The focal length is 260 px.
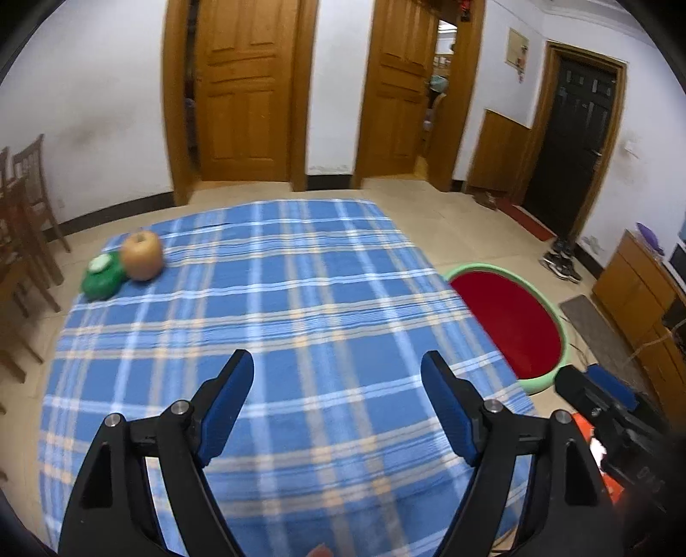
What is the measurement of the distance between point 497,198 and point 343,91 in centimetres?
191.7

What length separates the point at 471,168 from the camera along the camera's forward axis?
6.873 ft

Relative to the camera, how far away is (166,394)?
0.190m

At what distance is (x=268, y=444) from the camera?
0.176 m

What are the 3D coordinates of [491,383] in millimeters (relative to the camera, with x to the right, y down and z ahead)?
(160, 105, 231)

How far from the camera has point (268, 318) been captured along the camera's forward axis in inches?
10.78

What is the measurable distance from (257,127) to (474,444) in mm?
2117

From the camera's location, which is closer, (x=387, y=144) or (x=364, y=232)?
(x=364, y=232)

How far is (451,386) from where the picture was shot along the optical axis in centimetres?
8.3

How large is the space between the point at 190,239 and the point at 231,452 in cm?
33.0

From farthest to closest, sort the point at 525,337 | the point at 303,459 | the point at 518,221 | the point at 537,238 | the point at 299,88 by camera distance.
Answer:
the point at 518,221 > the point at 537,238 > the point at 299,88 > the point at 525,337 > the point at 303,459

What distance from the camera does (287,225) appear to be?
0.416 meters

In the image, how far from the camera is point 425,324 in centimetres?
28.7

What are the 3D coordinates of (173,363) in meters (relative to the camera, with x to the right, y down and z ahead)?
(-0.166, 0.079, 0.216)

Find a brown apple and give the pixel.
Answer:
(142, 255)

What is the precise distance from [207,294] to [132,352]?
11.9cm

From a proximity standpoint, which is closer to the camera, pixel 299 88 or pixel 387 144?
pixel 299 88

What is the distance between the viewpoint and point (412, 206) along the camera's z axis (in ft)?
6.044
